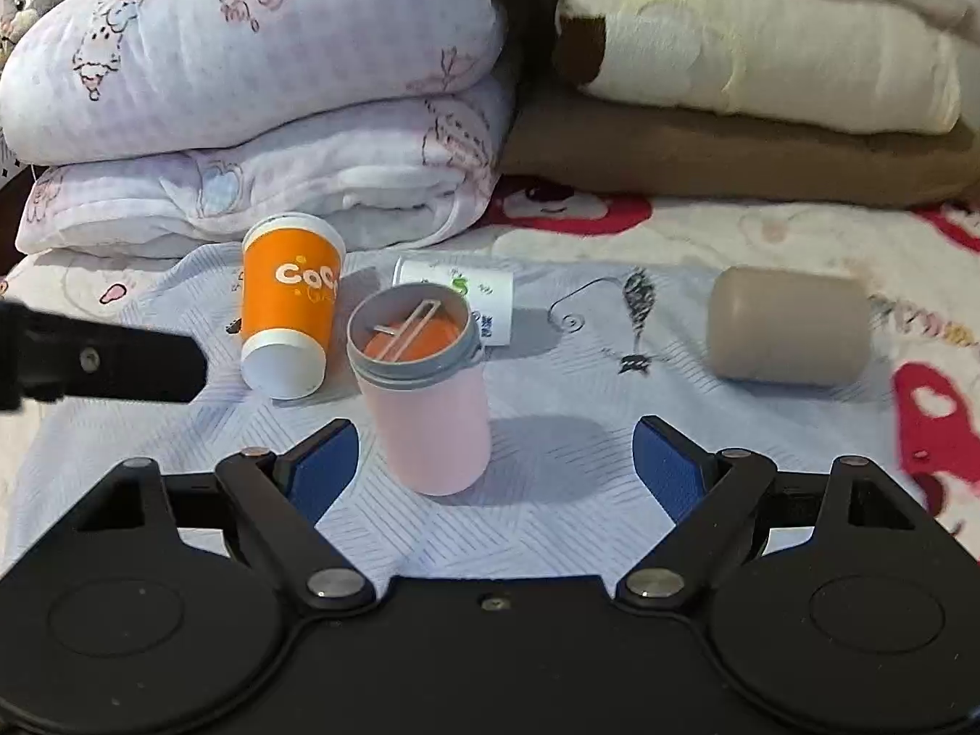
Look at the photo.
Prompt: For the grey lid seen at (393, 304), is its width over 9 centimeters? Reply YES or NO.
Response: NO

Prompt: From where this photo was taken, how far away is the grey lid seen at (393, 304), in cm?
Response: 26.5 centimeters

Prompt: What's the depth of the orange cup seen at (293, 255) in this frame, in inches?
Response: 15.3 inches

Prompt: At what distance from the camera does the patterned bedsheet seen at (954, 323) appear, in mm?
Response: 389 millimeters

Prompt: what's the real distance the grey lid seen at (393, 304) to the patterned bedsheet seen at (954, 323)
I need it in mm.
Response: 520 millimeters

